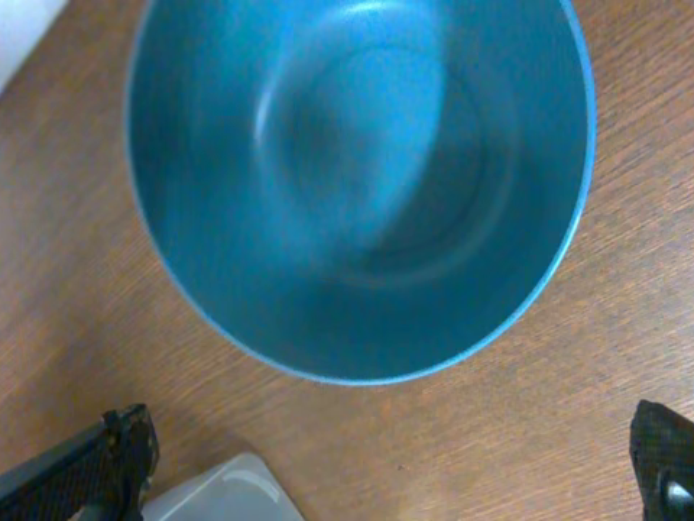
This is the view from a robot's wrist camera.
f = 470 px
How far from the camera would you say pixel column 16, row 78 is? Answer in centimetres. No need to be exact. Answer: 30 cm, roughly.
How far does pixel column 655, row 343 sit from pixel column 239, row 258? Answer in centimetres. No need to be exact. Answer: 19 cm
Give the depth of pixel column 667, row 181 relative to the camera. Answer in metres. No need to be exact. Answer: Approximately 0.18 m.
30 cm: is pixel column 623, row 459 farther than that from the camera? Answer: No
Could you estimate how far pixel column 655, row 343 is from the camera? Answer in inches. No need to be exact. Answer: Close to 7 in.
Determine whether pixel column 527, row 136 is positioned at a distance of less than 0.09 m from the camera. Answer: No
